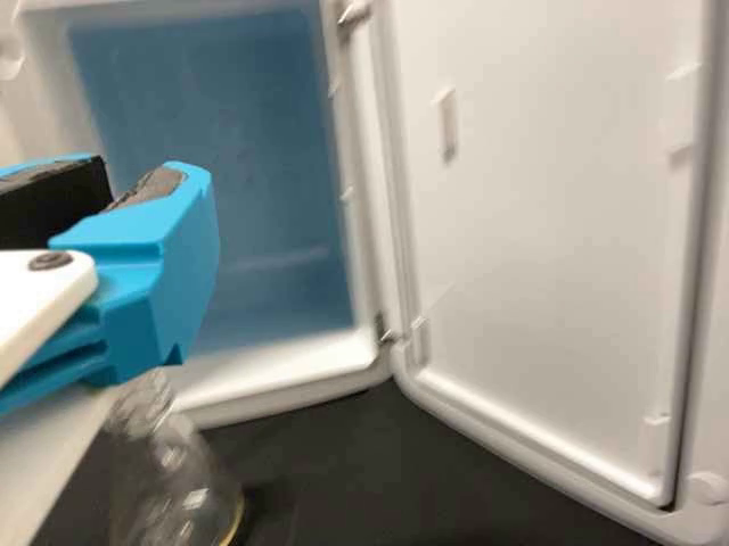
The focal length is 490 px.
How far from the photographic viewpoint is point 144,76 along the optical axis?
53.8cm

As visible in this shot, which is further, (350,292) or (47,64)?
(350,292)

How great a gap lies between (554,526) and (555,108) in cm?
25.0

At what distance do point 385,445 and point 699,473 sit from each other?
0.21 m

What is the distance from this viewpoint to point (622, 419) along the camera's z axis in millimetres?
285

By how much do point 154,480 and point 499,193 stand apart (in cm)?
28.2

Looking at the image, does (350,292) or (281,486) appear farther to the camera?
(350,292)

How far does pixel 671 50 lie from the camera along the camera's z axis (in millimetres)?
209

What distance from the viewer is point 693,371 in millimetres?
242

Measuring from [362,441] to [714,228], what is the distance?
291mm

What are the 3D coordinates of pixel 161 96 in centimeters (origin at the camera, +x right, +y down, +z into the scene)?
(-21.9, -19.6, 55.1)

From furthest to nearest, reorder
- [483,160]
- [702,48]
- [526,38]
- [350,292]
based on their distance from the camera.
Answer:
[350,292] → [483,160] → [526,38] → [702,48]

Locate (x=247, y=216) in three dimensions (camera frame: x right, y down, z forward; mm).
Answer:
(-138, -71, 610)

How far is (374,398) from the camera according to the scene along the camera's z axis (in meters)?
0.46

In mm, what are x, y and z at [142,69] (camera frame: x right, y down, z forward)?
(-232, -219, 536)

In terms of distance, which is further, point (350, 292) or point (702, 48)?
point (350, 292)

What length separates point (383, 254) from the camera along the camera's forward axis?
418 mm

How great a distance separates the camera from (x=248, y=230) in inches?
24.24

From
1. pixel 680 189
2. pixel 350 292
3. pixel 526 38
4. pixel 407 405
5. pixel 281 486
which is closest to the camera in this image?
pixel 680 189

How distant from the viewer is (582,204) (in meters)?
0.26

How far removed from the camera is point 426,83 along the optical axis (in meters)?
0.33

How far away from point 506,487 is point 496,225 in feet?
0.59

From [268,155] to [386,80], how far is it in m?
0.27
